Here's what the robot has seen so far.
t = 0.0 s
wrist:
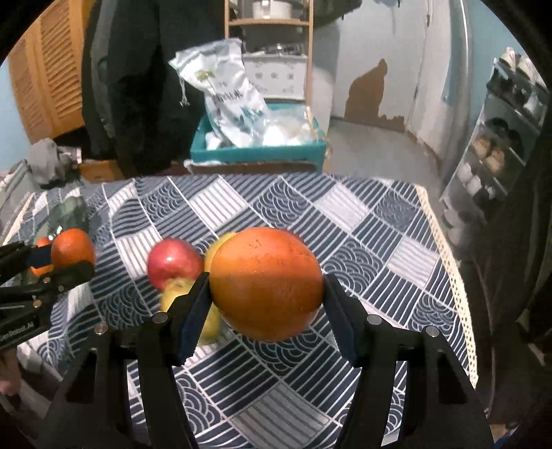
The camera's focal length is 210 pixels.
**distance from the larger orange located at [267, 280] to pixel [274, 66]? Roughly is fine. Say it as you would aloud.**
Seventy-two centimetres

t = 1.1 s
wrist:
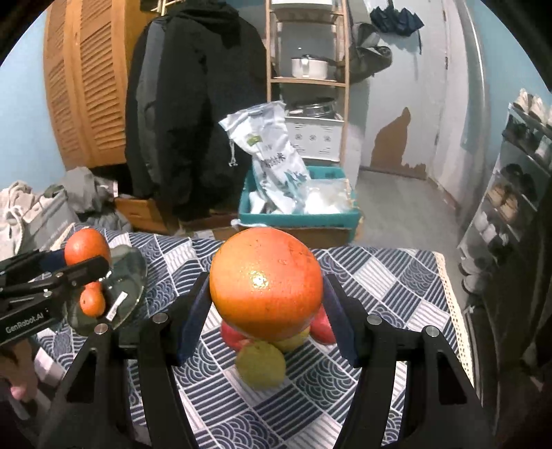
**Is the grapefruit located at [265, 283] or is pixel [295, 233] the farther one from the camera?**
Pixel [295, 233]

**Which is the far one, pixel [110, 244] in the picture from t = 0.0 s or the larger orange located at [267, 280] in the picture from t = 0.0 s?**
Pixel [110, 244] in the picture from t = 0.0 s

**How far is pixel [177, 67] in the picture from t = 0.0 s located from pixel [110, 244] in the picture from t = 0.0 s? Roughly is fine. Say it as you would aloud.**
Forty-four centimetres

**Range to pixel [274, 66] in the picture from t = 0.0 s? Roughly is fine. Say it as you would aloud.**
Fifty-seven centimetres

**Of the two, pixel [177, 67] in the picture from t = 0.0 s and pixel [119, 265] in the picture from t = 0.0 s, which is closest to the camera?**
Pixel [119, 265] in the picture from t = 0.0 s

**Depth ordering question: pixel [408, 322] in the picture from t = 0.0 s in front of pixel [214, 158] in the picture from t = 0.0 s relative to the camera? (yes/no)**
Yes

